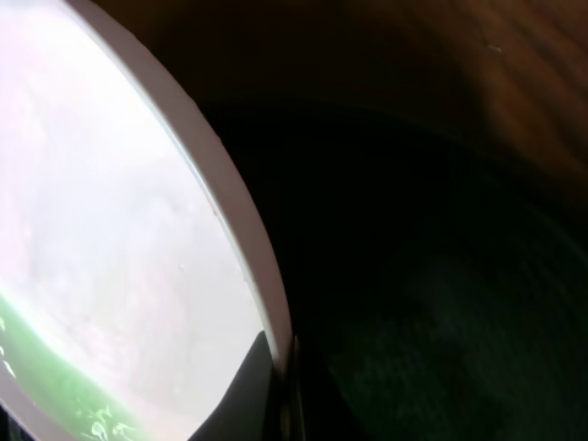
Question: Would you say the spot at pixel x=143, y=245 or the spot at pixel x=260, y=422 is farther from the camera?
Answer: The spot at pixel x=143, y=245.

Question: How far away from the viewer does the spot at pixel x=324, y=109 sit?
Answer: 186 millimetres.

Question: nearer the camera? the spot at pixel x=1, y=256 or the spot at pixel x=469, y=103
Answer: The spot at pixel x=1, y=256.

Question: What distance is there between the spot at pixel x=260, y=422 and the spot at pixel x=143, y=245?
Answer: 69 millimetres.

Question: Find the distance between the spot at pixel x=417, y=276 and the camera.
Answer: 179 millimetres.

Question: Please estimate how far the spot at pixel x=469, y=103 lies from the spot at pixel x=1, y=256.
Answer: 197 millimetres.

